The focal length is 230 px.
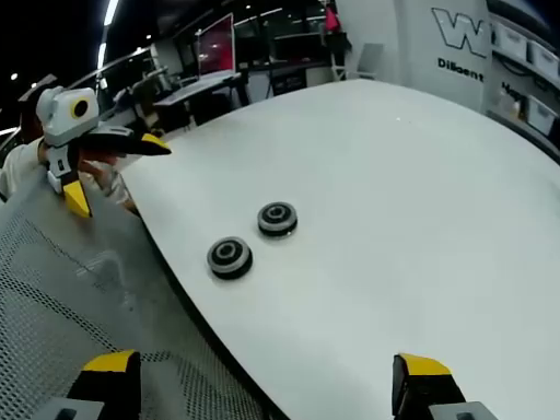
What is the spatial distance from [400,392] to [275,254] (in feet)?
0.568

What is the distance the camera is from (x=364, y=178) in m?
0.309

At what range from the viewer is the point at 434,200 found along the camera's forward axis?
25.9 cm

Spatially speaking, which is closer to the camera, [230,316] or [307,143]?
[230,316]

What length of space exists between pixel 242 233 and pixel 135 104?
3.716 meters

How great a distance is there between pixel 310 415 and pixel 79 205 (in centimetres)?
27.0

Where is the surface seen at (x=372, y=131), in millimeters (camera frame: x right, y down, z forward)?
(194, -169, 443)

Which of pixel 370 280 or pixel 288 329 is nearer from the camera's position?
pixel 288 329

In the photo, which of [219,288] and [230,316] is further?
[219,288]

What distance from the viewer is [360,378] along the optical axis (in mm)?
125

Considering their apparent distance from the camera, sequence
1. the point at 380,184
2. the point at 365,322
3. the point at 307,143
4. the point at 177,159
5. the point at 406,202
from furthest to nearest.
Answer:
the point at 177,159 → the point at 307,143 → the point at 380,184 → the point at 406,202 → the point at 365,322

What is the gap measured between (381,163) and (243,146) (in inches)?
10.31

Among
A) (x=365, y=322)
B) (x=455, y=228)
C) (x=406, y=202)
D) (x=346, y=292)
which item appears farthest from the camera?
(x=406, y=202)

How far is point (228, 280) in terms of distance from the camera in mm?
209

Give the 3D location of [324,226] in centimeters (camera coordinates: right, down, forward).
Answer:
(4.8, 1.8, 24.6)

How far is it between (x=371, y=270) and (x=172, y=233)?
0.781 ft

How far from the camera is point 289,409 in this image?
4.51 inches

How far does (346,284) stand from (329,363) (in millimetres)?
71

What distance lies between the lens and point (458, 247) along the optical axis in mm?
198

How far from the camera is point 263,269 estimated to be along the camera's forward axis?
21.4cm

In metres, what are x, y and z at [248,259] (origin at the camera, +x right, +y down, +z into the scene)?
(-0.029, 0.047, 0.212)

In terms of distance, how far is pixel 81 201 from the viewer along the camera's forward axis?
6.55 inches

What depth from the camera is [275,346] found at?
155 mm
